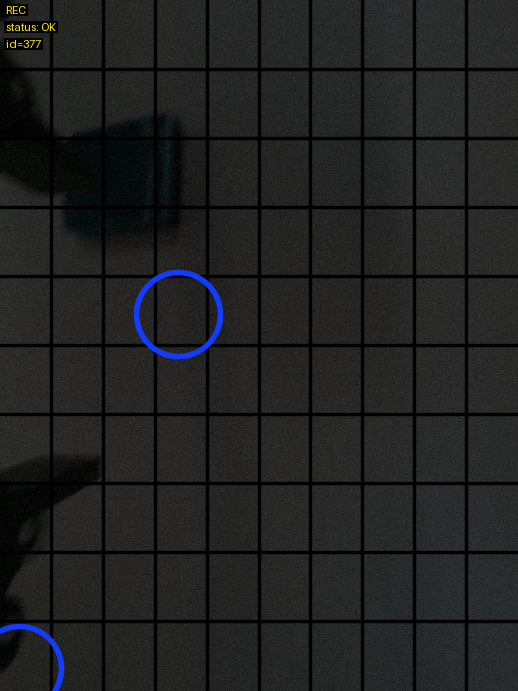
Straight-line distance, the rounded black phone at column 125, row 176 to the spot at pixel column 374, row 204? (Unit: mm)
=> approx. 154 mm
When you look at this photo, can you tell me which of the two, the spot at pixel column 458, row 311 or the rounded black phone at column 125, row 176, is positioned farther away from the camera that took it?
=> the rounded black phone at column 125, row 176
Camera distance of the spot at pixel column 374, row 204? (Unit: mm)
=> approx. 253 mm
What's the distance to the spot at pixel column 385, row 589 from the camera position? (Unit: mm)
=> approx. 232 mm
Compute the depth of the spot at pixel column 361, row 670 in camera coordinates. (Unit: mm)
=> approx. 232 mm
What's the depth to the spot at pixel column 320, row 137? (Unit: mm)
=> approx. 266 mm
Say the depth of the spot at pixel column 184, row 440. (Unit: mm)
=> approx. 277 mm
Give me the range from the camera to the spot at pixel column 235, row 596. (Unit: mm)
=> approx. 257 mm
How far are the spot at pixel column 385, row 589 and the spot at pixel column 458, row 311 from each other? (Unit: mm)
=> approx. 151 mm
